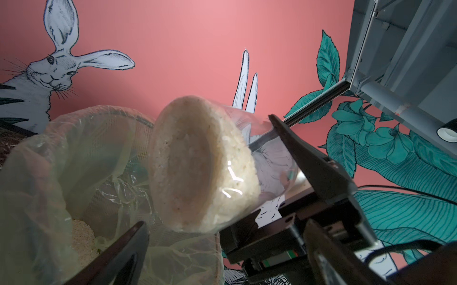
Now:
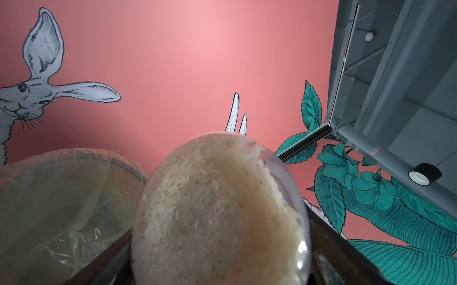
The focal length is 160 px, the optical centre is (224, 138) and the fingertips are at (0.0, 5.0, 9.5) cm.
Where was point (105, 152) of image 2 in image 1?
[131, 110]
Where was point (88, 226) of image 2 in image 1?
[125, 173]
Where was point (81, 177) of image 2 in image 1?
[115, 131]
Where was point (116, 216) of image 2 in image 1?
[145, 166]
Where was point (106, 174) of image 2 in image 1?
[134, 129]
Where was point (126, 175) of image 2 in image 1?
[150, 131]
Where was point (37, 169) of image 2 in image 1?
[86, 118]
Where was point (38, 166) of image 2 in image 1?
[86, 116]
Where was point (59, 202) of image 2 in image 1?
[102, 152]
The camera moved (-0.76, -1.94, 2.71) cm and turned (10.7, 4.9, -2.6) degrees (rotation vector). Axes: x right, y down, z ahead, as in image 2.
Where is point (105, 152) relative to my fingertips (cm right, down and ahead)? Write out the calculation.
Same point in image 1: (131, 110)
Lens distortion: small, but non-square pixels can throw off triangulation
Estimated depth ≈ 20.5 cm
Right of the camera = (x − centre x) × depth / focal length = (105 − 224) × 20.5 / 160 = -15.2 cm
Down from the camera = (y − centre y) × depth / focal length = (152 − 138) × 20.5 / 160 = 1.8 cm
From the fingertips = (right, down, depth) − fingertips = (-15.2, 1.8, 20.5) − (0.0, 5.0, 9.5) = (-15.2, -3.2, 11.0) cm
Would closing now pinch that exact spot? no
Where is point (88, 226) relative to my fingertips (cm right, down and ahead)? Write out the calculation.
Same point in image 1: (125, 173)
Lens distortion: small, but non-square pixels can throw off triangulation
Estimated depth ≈ 24.5 cm
Right of the camera ≈ -20.9 cm
Down from the camera ≈ 12.7 cm
From the fingertips = (right, down, depth) − fingertips = (-20.9, 12.7, 24.5) − (0.0, 5.0, 9.5) = (-20.9, 7.7, 15.0) cm
Would closing now pinch that exact spot? no
